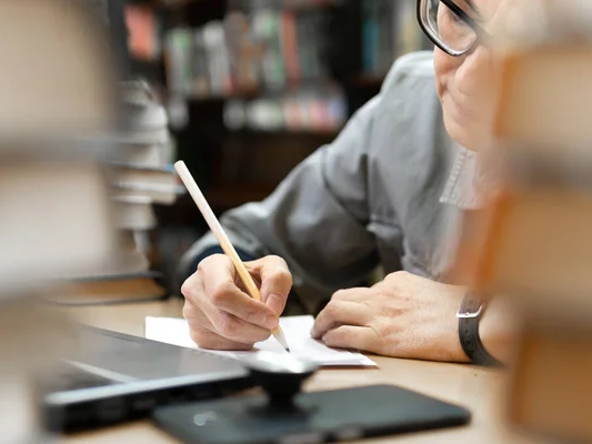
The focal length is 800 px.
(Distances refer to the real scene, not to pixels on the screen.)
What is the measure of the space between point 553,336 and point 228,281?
0.55 meters

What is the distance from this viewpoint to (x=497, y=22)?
1.68ft

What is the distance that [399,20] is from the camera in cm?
293

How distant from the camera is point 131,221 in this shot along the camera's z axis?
43 cm

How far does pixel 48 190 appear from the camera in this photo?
1.10 feet

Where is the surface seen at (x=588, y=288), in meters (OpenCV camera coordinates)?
(0.12, 0.03, 0.34)

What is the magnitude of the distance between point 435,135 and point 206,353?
0.81 meters

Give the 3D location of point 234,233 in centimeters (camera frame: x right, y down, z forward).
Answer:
(-11, 2, 147)

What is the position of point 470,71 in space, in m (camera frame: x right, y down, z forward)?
(0.19, -0.17, 0.89)

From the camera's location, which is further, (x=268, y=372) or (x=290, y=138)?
(x=290, y=138)

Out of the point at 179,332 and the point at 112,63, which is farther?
the point at 179,332

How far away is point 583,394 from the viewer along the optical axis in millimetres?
354

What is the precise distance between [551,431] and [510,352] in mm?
39

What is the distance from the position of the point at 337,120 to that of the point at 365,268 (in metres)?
1.82

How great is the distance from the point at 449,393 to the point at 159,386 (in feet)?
0.88

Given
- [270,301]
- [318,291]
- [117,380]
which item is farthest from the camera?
[318,291]

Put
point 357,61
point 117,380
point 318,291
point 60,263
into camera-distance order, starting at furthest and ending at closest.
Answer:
point 357,61, point 318,291, point 117,380, point 60,263

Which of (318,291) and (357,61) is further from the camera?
(357,61)

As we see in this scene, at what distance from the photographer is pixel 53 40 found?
0.34 m

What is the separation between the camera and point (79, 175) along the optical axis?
35 centimetres

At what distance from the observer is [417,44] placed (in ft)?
9.25

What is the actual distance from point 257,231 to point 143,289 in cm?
29

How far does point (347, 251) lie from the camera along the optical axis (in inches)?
58.5
